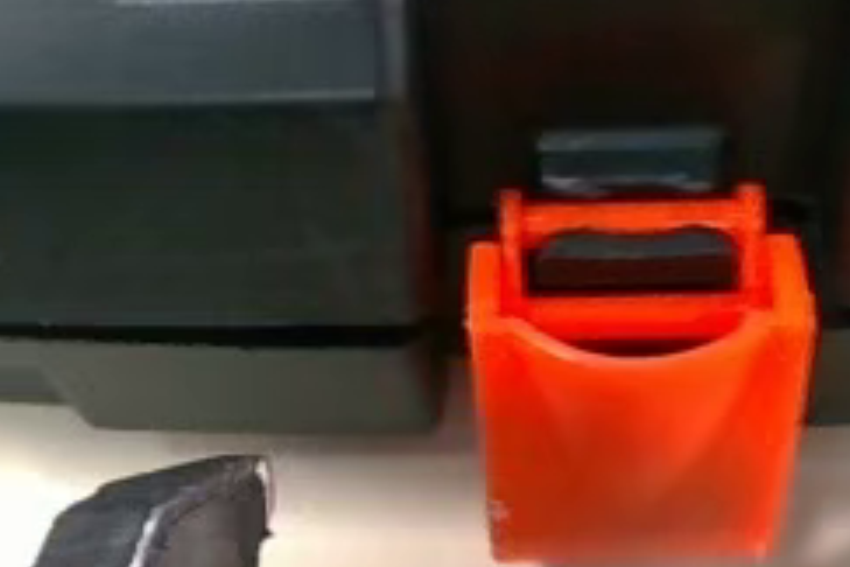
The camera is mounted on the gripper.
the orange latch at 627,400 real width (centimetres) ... 3
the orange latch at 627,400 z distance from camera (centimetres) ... 11
